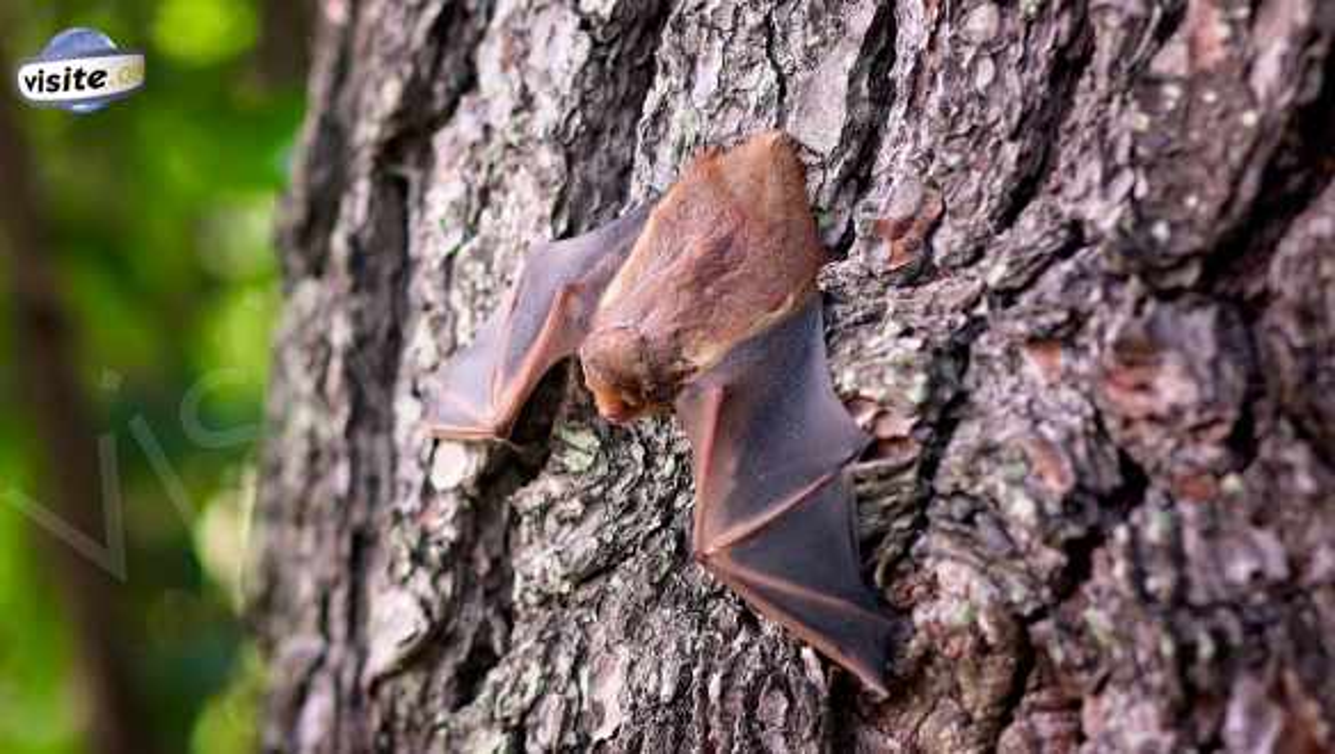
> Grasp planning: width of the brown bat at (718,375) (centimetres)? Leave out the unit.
10.0
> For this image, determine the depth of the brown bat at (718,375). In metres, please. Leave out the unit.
0.420
